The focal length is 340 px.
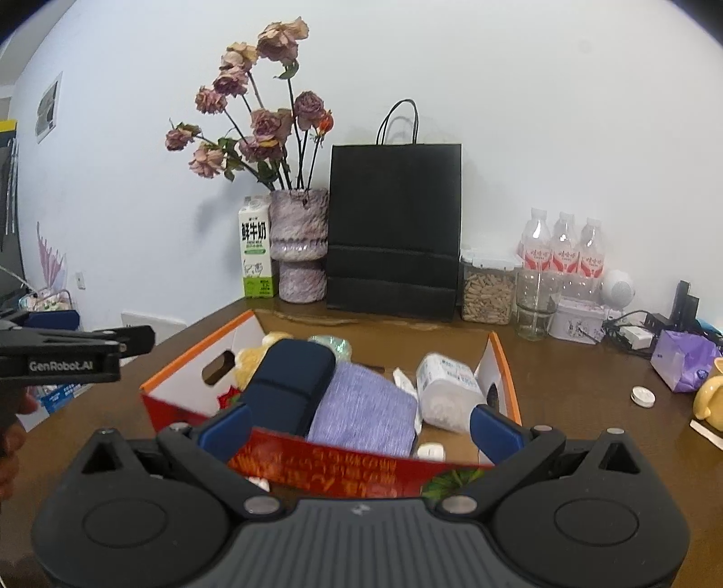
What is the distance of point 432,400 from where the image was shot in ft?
1.045

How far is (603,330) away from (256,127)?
0.731 metres

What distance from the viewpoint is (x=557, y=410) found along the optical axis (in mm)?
351

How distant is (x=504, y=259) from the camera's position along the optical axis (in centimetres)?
56.9

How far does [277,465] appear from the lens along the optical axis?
240 mm

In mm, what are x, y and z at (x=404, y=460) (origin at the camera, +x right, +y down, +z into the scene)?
(27, 87, 207)

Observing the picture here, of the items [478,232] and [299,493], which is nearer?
[299,493]

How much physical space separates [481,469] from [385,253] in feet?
1.571

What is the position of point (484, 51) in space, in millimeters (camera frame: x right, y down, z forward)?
(253, -572, 489)

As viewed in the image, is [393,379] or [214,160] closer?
[393,379]

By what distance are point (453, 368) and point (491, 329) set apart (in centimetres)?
27.2

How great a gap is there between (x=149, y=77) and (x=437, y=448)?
1309 millimetres

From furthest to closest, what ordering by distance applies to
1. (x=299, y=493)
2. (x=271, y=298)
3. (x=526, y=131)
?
1. (x=271, y=298)
2. (x=526, y=131)
3. (x=299, y=493)

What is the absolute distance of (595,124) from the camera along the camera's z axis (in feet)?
1.555

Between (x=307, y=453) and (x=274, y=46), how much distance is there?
525mm

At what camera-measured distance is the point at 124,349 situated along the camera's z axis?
0.536 feet

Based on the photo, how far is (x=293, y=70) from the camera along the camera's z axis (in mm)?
406

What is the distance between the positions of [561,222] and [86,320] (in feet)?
6.374

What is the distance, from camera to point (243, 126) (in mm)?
710

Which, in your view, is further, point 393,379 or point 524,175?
point 524,175

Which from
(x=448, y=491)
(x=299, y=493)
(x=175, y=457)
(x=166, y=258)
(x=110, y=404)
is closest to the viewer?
(x=175, y=457)

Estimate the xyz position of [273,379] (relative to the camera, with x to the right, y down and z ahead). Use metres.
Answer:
(-0.083, 0.049, 0.304)

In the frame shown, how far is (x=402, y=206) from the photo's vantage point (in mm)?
576
